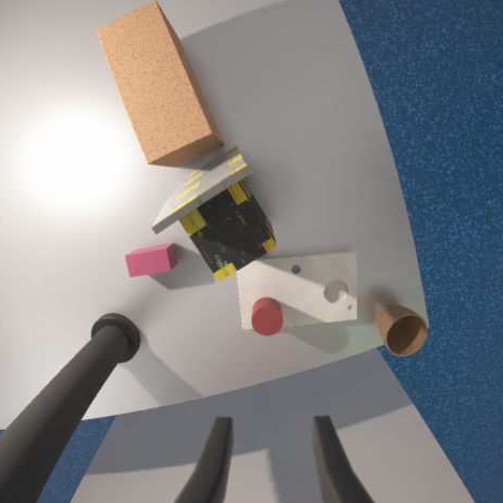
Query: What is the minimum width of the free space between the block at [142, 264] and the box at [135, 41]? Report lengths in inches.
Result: 5
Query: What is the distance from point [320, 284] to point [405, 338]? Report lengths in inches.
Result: 7
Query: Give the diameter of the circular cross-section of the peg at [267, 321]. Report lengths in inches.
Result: 2
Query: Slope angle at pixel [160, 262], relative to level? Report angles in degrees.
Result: 0
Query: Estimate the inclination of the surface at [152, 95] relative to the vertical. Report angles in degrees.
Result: 90
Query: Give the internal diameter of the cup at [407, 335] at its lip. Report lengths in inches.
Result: 3
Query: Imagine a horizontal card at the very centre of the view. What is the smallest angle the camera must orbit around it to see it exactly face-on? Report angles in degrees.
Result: 12
